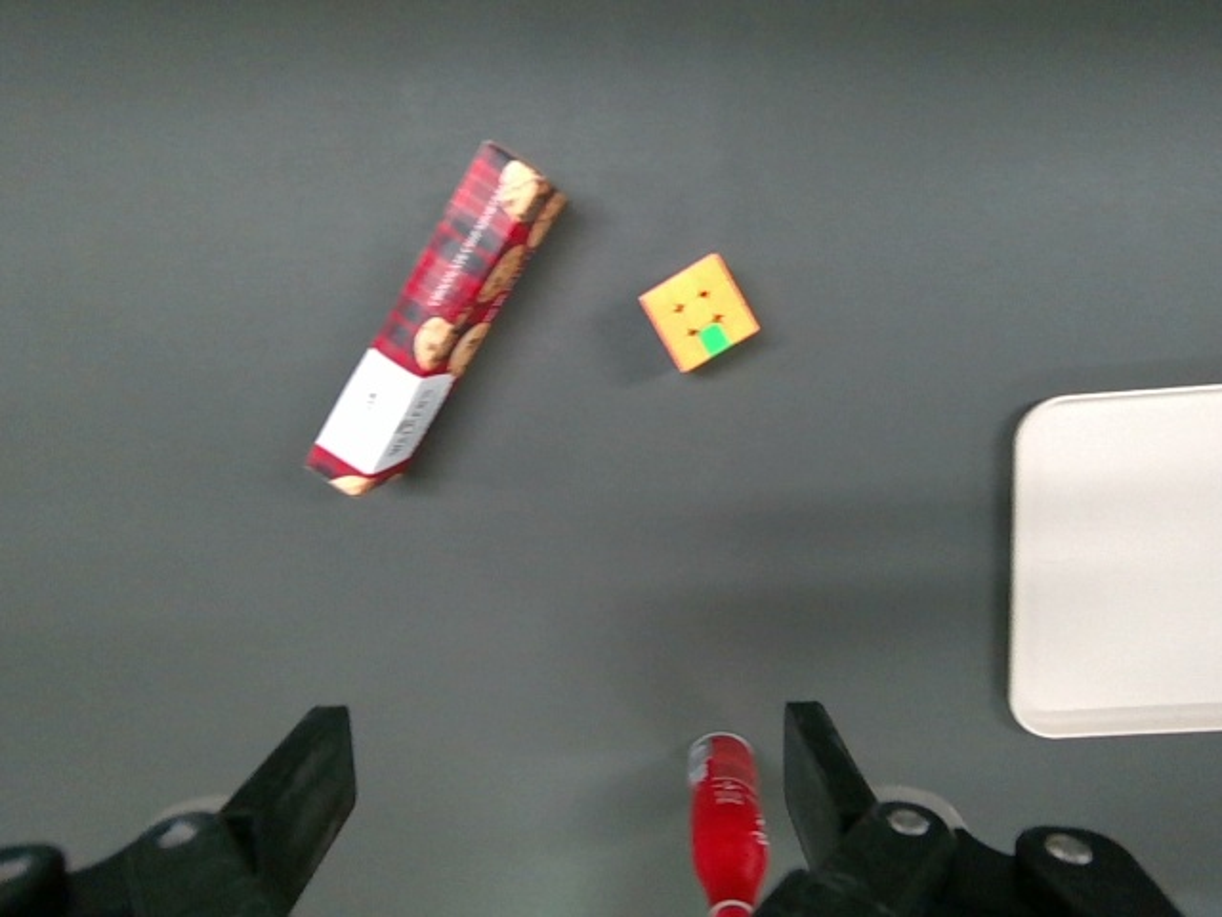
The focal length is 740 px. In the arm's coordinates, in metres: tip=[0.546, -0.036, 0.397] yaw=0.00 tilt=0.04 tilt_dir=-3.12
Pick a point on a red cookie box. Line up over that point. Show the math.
Red cookie box: pixel (434, 342)
Spot straight below the gripper: (618, 451)
Gap right in the image ≈ -0.110 m
Gap up in the image ≈ 0.081 m
Image right, in the arm's axes = (cos(yaw), sin(yaw)) = (cos(0.00), sin(0.00)) = (1.000, 0.000)
Image up, in the arm's axes = (-sin(yaw), cos(yaw)) = (0.000, 1.000)
Move = gap right × image right + gap up × image up = -0.110 × (1.000, 0.000) + 0.081 × (0.000, 1.000) = (-0.110, 0.081) m
New position = tip + move = (0.546, -0.036) + (-0.110, 0.081) = (0.436, 0.045) m
Distance to move = √((-0.110)² + 0.081²) = 0.137 m
Lined up before the move (within 0.02 m)? 0.137 ≥ 0.02, so no
